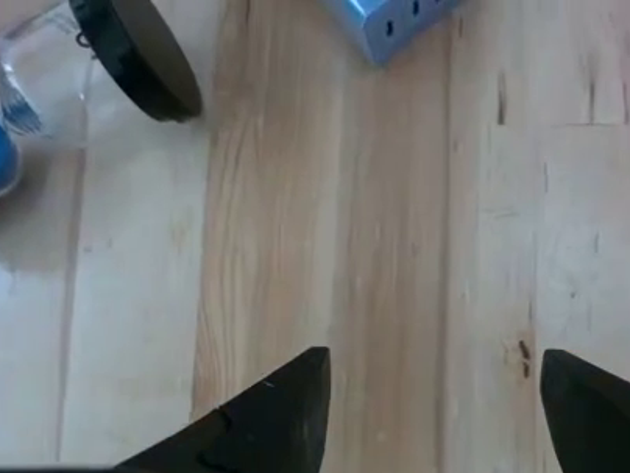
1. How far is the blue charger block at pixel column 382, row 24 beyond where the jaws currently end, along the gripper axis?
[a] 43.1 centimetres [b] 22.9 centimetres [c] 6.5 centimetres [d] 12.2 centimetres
c
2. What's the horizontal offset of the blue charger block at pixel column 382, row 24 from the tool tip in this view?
left by 1.2 centimetres
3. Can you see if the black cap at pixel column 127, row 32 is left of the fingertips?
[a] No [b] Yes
b
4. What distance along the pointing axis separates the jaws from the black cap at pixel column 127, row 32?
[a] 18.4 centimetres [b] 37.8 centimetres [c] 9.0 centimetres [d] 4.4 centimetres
d
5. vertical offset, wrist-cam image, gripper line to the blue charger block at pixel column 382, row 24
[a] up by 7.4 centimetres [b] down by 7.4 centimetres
a
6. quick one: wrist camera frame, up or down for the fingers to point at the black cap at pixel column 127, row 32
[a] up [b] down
a
